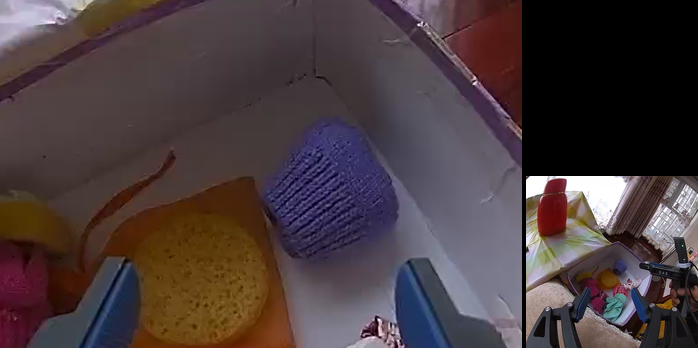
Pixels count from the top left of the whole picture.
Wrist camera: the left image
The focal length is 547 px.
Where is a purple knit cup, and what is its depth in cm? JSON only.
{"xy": [333, 190], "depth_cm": 26.8}
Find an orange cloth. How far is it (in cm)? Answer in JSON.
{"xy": [204, 275], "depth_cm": 29.0}
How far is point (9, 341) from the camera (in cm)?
24.2
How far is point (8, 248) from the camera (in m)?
0.270
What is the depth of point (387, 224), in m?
0.276
